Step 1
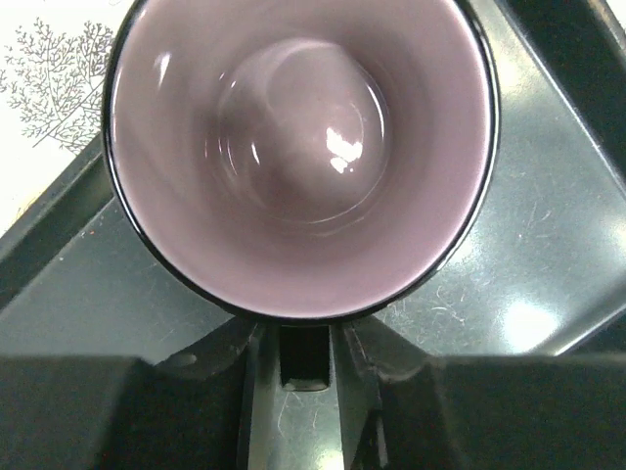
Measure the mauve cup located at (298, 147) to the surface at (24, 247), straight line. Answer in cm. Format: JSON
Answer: {"estimate_cm": 12.4}
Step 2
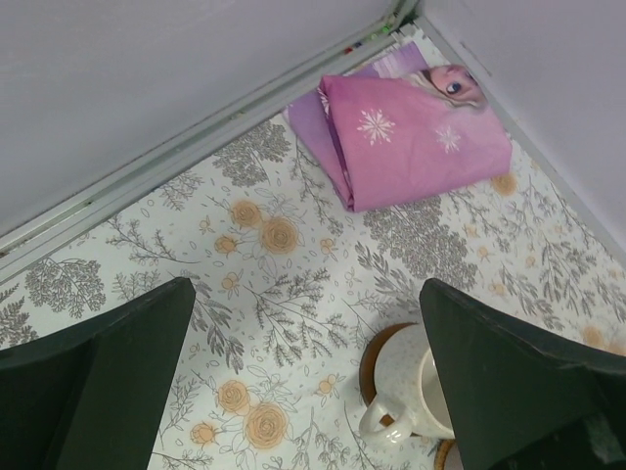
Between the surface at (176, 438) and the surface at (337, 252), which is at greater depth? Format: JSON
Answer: {"estimate": "surface at (337, 252)"}
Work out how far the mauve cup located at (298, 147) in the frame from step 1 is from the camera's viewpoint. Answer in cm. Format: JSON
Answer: {"estimate_cm": 14.3}
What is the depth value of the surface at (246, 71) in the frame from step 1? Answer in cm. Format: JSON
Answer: {"estimate_cm": 11.9}
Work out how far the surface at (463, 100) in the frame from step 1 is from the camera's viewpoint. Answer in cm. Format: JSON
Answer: {"estimate_cm": 8.9}
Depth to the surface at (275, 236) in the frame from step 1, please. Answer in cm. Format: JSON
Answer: {"estimate_cm": 13.1}
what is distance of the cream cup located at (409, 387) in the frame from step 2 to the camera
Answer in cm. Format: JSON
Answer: {"estimate_cm": 29.9}
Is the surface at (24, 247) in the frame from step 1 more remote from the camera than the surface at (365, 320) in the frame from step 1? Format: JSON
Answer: {"estimate": true}
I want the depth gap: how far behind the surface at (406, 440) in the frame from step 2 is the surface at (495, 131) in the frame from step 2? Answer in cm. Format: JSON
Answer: {"estimate_cm": 7.8}
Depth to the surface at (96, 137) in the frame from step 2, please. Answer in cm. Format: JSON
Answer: {"estimate_cm": 32.1}
